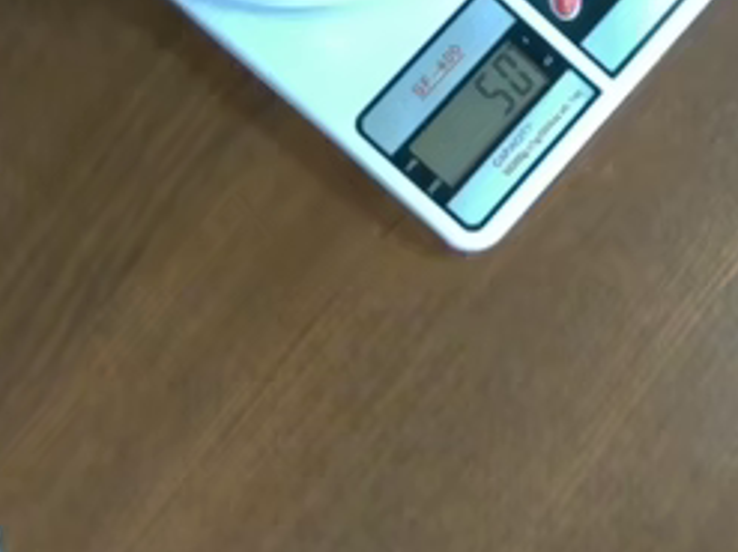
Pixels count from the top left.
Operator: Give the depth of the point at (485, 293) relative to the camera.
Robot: Roughly 33.7 centimetres.
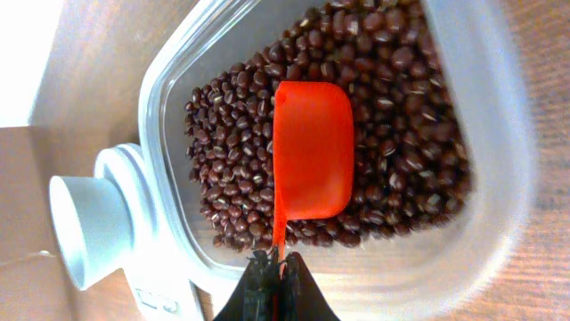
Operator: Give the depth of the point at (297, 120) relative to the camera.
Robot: Roughly 10.4 centimetres.
